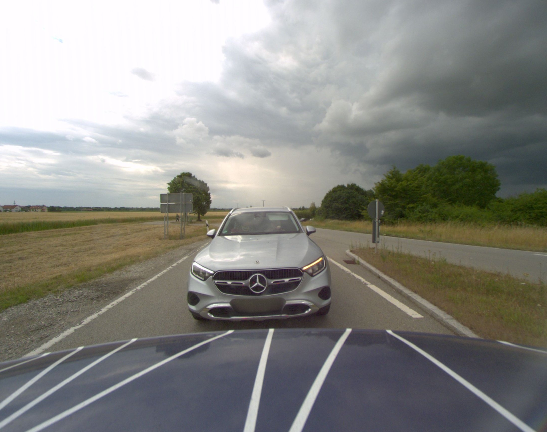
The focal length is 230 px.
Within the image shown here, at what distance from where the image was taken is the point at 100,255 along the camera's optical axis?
9.81 m

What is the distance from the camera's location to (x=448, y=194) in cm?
2574

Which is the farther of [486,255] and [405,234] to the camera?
[405,234]

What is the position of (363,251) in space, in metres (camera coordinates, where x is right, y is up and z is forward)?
(3.15, -1.25, 8.02)

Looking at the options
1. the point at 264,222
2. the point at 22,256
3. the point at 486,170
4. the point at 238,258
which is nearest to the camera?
the point at 238,258

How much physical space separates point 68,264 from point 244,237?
7749mm

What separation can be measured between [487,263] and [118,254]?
541 inches

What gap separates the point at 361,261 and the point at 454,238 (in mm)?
10984

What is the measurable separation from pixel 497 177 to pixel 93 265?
3450 cm

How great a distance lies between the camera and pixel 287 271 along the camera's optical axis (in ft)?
8.99

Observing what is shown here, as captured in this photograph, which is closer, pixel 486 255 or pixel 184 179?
pixel 486 255

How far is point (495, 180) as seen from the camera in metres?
24.4

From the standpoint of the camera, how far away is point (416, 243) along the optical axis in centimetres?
1196

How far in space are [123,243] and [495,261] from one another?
17.2 metres

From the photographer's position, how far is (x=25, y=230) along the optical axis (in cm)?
1978

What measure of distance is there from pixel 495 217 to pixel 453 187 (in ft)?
20.8

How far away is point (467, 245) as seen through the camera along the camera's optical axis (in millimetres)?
11353

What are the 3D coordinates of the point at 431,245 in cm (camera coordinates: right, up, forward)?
(784, -145, 1143)

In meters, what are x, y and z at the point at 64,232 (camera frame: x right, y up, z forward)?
(-18.55, -1.43, 20.08)

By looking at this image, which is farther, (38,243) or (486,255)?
(38,243)

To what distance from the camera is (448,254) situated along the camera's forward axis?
28.3ft

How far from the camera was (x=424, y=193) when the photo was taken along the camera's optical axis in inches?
944

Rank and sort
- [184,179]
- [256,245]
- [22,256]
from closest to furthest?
[256,245], [22,256], [184,179]
